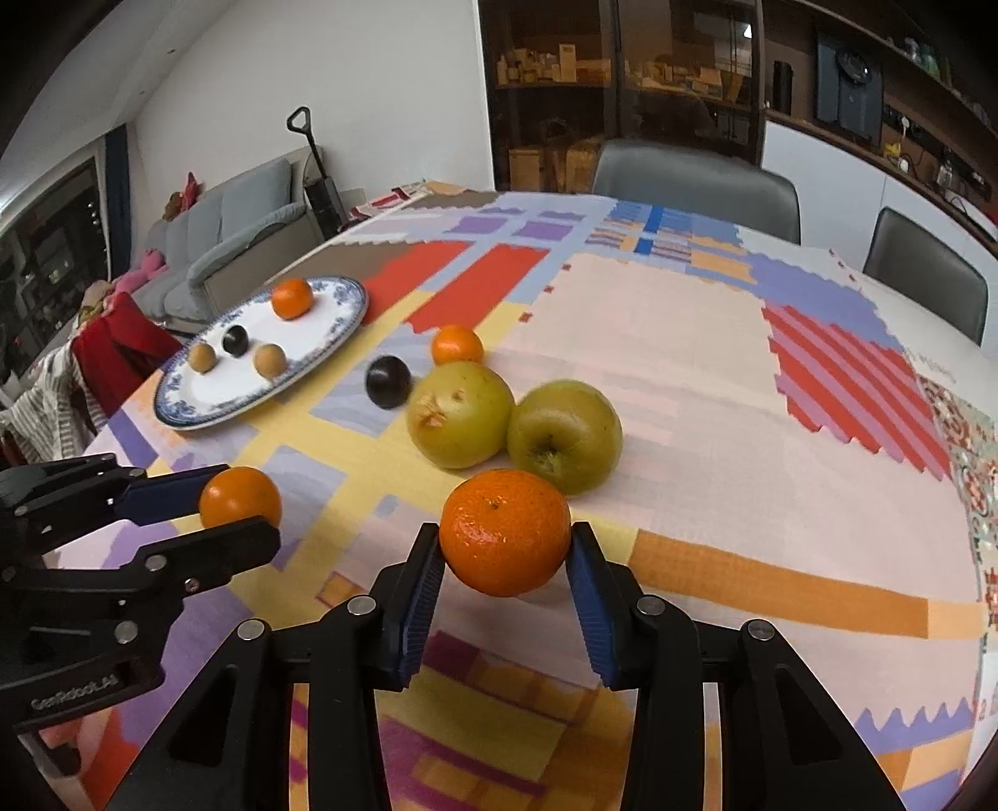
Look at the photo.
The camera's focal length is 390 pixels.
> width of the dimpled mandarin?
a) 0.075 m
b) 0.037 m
b
